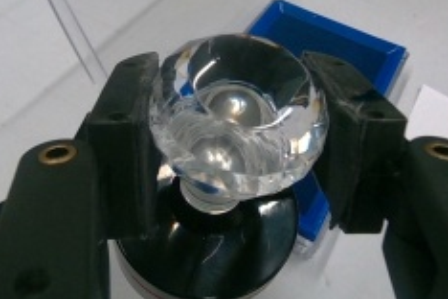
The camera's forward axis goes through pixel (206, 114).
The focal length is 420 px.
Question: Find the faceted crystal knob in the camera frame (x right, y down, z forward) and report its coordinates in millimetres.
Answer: (7, -1, 96)

